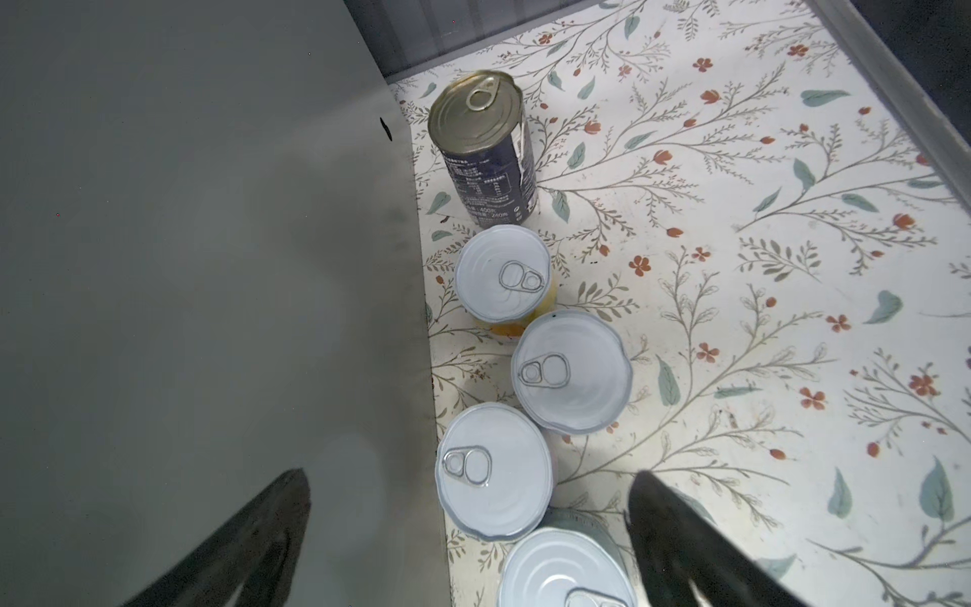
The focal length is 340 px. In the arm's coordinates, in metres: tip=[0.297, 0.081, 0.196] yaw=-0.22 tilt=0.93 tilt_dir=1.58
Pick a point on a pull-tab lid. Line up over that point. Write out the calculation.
Pull-tab lid: at (571, 365)
Spot straight below the gripper: (526, 473)
Gap right in the picture ≈ 0.033 m
Gap up in the picture ≈ 0.059 m
Picture right, in the arm's axes = (cos(yaw), sin(yaw)) = (cos(-0.22), sin(-0.22)) = (0.976, -0.218)
Picture up, in the arm's axes = (-sin(yaw), cos(yaw)) = (0.218, 0.976)
Move = gap right * picture right + gap up * picture up = 0.033 * (0.976, -0.218) + 0.059 * (0.218, 0.976) = (0.045, 0.050) m
New position = tip + move = (0.297, 0.081) + (0.045, 0.050) = (0.342, 0.131) m
Length of the move = sqrt(0.045^2 + 0.050^2) = 0.067 m
Lined up before moving (within 0.02 m)? 0.067 >= 0.02, so no
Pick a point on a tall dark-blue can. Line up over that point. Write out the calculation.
Tall dark-blue can: at (477, 117)
Spot straight below the gripper: (526, 473)
Gap right in the picture ≈ -0.013 m
Gap up in the picture ≈ 0.226 m
Picture right, in the arm's axes = (cos(yaw), sin(yaw)) = (cos(-0.22), sin(-0.22)) = (0.976, -0.218)
Picture up, in the arm's axes = (-sin(yaw), cos(yaw)) = (0.218, 0.976)
Move = gap right * picture right + gap up * picture up = -0.013 * (0.976, -0.218) + 0.226 * (0.218, 0.976) = (0.037, 0.223) m
New position = tip + move = (0.297, 0.081) + (0.037, 0.223) = (0.334, 0.304) m
Length of the move = sqrt(0.037^2 + 0.223^2) = 0.226 m
Lined up before moving (within 0.02 m)? 0.226 >= 0.02, so no
